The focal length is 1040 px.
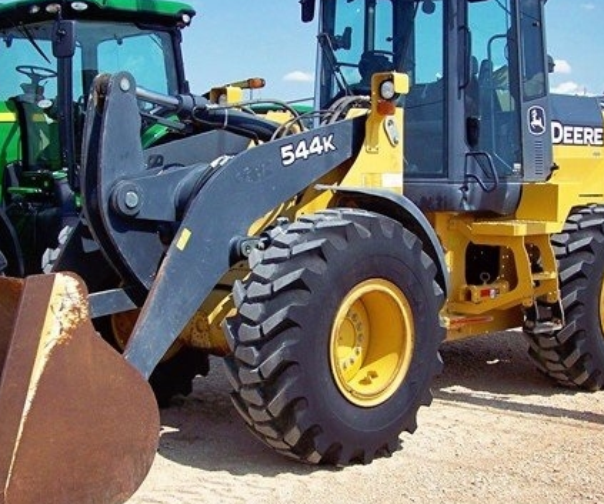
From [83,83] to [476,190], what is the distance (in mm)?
3224

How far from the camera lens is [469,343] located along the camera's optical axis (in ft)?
26.8

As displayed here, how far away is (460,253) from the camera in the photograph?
6.35 metres

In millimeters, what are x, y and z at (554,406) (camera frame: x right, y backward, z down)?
(1502, -6266, 917)

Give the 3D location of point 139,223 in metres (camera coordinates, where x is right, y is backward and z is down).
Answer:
(-0.75, -4.78, -0.13)

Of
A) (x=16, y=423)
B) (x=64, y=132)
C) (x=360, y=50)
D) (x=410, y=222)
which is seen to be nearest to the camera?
(x=16, y=423)

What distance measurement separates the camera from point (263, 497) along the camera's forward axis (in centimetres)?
446

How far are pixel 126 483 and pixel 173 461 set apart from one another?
3.51 feet

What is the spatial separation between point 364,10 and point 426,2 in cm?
46

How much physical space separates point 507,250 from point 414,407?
1.66m

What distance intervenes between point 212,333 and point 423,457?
1199 mm

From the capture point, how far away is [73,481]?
3.73m

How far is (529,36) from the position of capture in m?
6.49

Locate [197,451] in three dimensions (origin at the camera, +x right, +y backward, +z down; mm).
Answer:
(-516, -5136, 990)

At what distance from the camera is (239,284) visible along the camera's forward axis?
458 cm

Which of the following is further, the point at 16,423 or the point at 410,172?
the point at 410,172

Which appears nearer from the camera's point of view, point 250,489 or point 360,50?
point 250,489

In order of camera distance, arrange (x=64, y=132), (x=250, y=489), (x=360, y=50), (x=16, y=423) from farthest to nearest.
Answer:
(x=64, y=132) > (x=360, y=50) > (x=250, y=489) > (x=16, y=423)

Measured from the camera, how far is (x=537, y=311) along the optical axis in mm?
6428

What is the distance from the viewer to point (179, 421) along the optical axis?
5703 mm

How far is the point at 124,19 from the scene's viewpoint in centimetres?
796

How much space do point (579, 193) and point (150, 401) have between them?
152 inches

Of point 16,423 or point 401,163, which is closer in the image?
point 16,423
